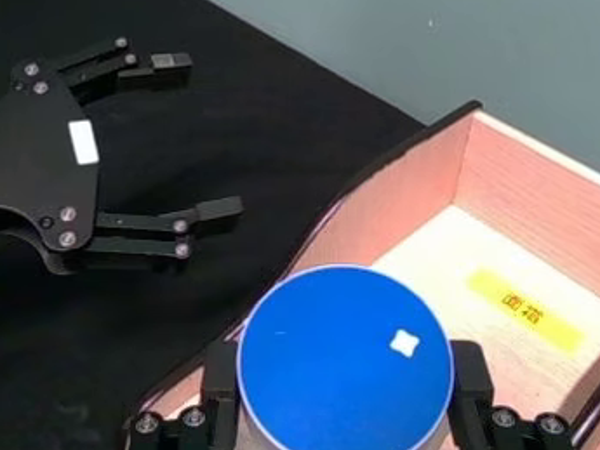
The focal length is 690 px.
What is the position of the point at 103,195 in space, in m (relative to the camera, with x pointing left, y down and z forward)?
(0.128, -0.020, 0.451)

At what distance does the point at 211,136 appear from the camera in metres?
0.500

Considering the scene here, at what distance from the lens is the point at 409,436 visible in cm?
14.4

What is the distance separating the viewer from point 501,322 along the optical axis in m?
0.281

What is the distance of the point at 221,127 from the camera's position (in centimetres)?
50.8

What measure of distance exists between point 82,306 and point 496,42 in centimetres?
30.4

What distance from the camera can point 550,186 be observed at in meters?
0.281

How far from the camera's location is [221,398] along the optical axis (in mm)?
150

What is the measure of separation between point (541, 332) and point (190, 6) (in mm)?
490

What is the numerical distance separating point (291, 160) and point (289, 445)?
1.151 ft

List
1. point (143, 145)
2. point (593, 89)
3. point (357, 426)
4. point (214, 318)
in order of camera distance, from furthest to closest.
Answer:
point (143, 145) > point (593, 89) > point (214, 318) > point (357, 426)

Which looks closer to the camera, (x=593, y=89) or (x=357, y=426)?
(x=357, y=426)

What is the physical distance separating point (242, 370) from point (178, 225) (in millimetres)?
126

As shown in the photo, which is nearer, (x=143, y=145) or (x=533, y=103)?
(x=533, y=103)

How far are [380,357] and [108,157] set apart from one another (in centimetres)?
36.8

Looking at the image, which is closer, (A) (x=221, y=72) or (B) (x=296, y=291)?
(B) (x=296, y=291)

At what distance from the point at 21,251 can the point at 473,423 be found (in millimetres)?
336

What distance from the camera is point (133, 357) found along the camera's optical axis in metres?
0.362

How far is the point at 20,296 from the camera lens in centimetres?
38.8

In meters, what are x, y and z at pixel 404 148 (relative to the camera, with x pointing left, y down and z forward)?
(-0.042, -0.031, 0.271)

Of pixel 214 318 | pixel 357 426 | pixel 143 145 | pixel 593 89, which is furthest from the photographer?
pixel 143 145

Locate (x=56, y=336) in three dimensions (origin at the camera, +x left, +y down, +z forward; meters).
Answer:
(0.128, 0.058, 0.370)

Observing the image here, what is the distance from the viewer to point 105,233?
10.33 inches
